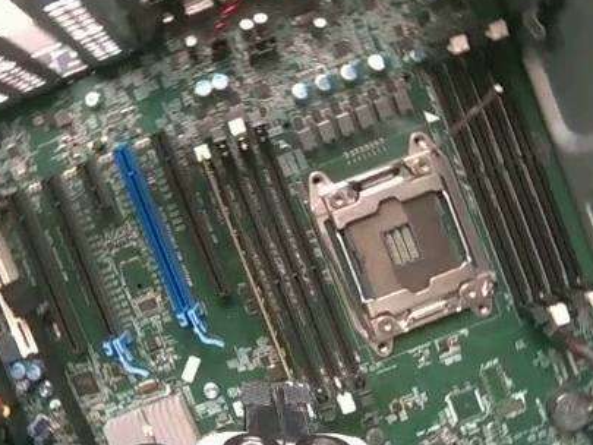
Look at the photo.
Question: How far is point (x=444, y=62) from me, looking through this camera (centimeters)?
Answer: I'd estimate 30 cm.

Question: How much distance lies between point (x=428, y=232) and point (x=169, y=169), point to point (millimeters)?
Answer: Best guess: 136 mm.

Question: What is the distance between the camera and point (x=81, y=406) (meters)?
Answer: About 0.30 m.

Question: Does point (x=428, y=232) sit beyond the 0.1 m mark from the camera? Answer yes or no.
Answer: Yes.

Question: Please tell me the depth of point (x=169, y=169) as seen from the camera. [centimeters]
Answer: Estimated at 28 cm.

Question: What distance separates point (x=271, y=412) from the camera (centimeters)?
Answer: 14 cm.

